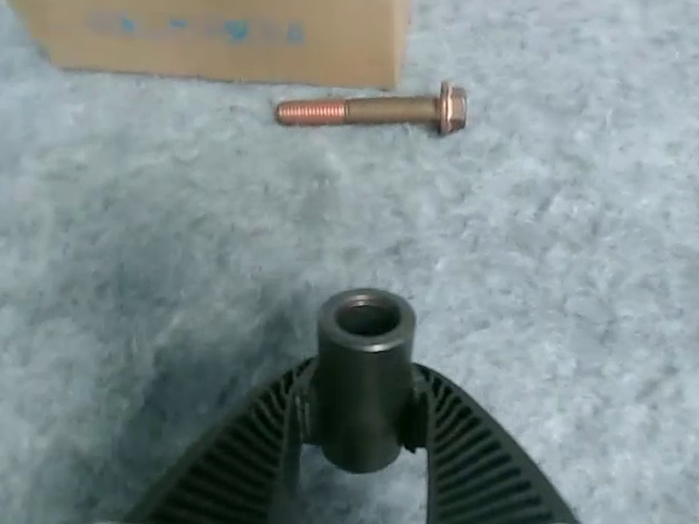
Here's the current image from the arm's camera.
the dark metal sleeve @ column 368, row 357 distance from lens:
10.5 cm.
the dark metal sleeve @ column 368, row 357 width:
2.2 cm.
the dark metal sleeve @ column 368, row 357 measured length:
4.1 cm.
